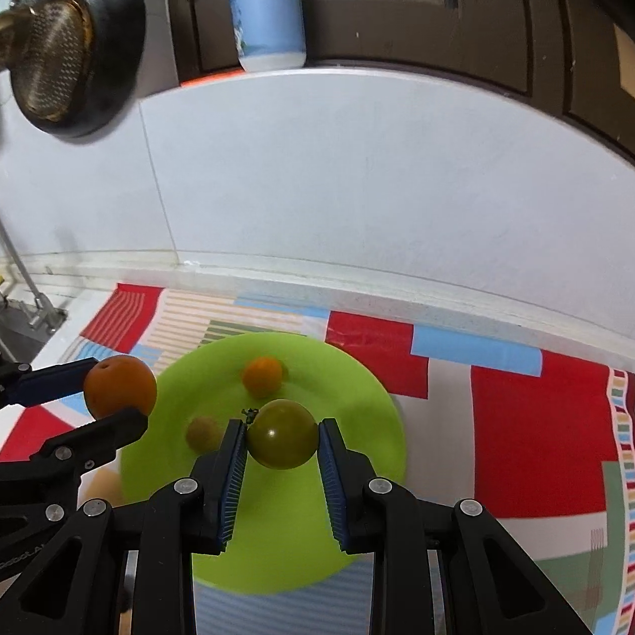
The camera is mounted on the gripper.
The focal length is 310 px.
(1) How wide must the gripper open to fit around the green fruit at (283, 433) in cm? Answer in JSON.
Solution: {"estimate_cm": 2.6}
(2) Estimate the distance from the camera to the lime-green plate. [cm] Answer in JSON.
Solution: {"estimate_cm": 17.1}
